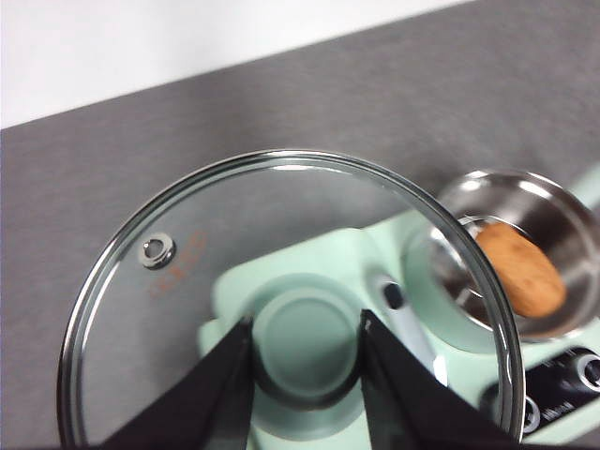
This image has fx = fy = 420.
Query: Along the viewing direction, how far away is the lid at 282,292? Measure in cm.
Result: 11.4 cm
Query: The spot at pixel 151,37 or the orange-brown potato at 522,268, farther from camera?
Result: the spot at pixel 151,37
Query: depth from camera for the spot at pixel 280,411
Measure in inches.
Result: 4.4 in
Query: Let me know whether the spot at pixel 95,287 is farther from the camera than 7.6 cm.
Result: yes
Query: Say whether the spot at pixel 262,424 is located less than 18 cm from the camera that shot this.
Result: yes
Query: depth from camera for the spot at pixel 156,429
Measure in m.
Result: 0.071 m
